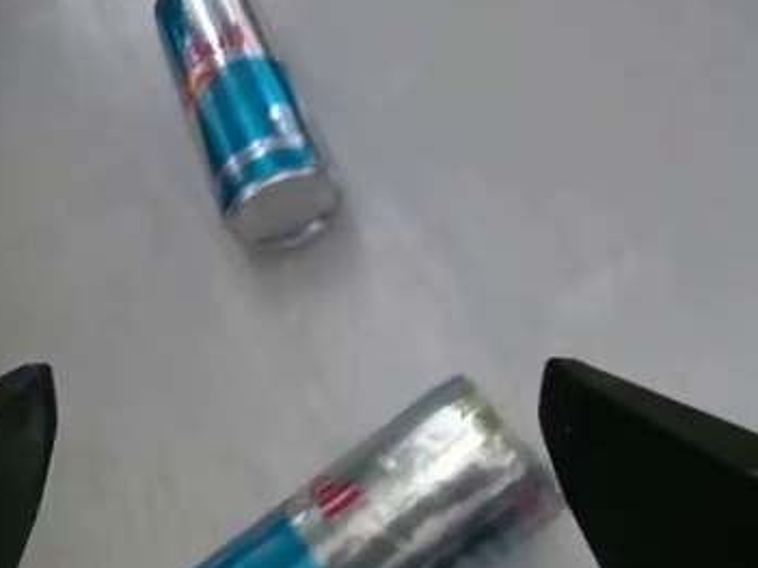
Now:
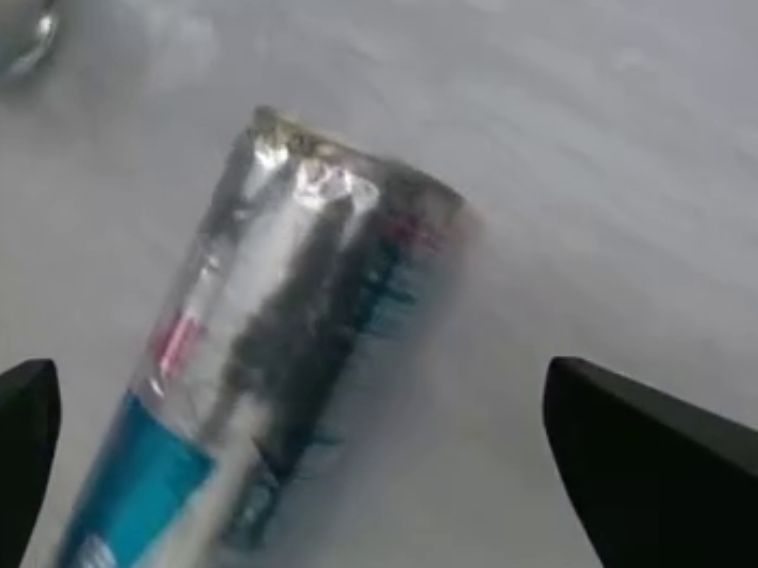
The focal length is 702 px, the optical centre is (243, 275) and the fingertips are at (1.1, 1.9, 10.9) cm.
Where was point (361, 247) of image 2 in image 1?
[495, 500]
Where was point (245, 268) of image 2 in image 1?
[414, 477]
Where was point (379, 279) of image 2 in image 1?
[494, 526]
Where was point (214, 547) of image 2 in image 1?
out of view
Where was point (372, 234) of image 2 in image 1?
[507, 496]
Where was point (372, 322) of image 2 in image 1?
[474, 550]
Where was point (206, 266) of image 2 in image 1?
[385, 463]
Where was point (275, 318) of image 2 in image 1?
[418, 517]
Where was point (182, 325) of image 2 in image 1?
[349, 490]
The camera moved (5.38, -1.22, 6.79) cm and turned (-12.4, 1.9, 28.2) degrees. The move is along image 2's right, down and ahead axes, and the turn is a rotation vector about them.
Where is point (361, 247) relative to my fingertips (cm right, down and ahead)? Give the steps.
Same point in image 1: (495, 500)
Lens distortion: small
Without the rotation = (495, 500) rotated by (12.4, -1.9, -28.2) degrees = (501, 213)
Shift in x = 501 - 361 = 140 px
Pixels from centre = 501 - 243 = 258 px
Depth = (focal length × move right - pixels from centre × move ahead) / shift = (702 × 5.38 - 258 × 6.79) / 140 = (3776.76 - 1751.82) / 140 = 2024.94 / 140 = 14.5 cm
Right of the camera = (x - centre x) × depth / focal length = (361 - 243) × 14.5 / 702 = 2.4 cm
Down from the camera = (y - centre y) × depth / focal length = (247 - 275) × 14.5 / 702 = -0.6 cm
Offset = (right, down, depth) - fingertips = (2.4, -0.6, 14.5) - (1.1, 1.9, 10.9) = (1.3, -2.5, 3.6) cm
Between the fingers? no
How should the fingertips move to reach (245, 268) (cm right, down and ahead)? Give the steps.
Same point in image 1: (414, 477)
Lens distortion: small
Without the rotation = (414, 477) rotated by (12.4, -1.9, -28.2) degrees = (423, 230)
Shift in x = 423 - 245 = 178 px
Pixels from centre = 423 - 243 = 180 px
Depth = (focal length × move right - pixels from centre × move ahead) / shift = (702 × 5.38 - 180 × 6.79) / 178 = (3776.76 - 1222.2) / 178 = 2554.56 / 178 = 14.4 cm
Right of the camera = (x - centre x) × depth / focal length = (245 - 243) × 14.4 / 702 = 0.0 cm
Down from the camera = (y - centre y) × depth / focal length = (268 - 275) × 14.4 / 702 = -0.1 cm
Offset = (right, down, depth) - fingertips = (0.0, -0.1, 14.4) - (1.1, 1.9, 10.9) = (-1.1, -2.0, 3.5) cm
Between the fingers? no
